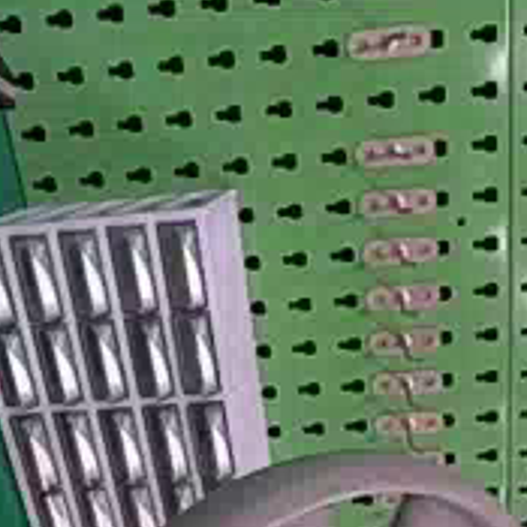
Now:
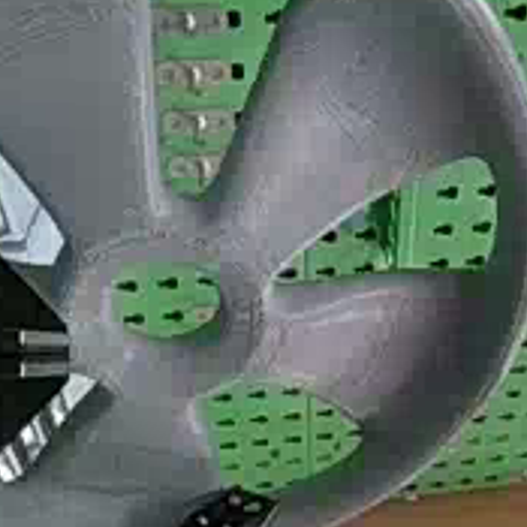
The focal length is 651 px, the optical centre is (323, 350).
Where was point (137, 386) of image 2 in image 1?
out of view
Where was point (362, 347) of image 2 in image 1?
out of view
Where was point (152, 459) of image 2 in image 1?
out of view
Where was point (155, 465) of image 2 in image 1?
out of view
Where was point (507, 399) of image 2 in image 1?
out of view
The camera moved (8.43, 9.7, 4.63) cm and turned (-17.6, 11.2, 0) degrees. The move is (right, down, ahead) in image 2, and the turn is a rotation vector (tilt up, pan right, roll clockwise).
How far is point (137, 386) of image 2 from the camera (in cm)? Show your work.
Same point in image 1: out of view, so can't triangulate
Estimated depth ≈ 24.2 cm
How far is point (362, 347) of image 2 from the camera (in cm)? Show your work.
Same point in image 1: out of view, so can't triangulate
Estimated depth ≈ 28.4 cm
